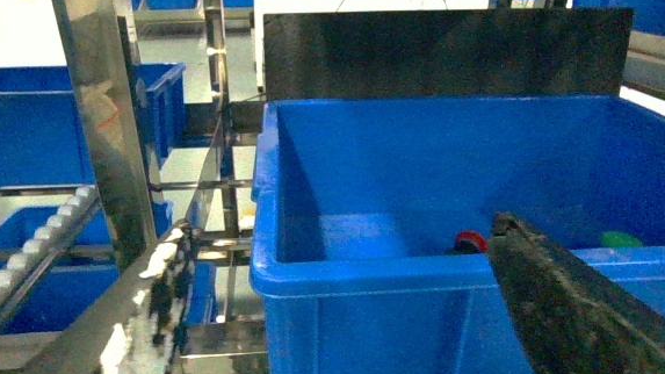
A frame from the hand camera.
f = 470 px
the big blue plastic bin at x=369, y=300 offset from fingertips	31 mm to the right, 166 mm down and 118 mm forward.
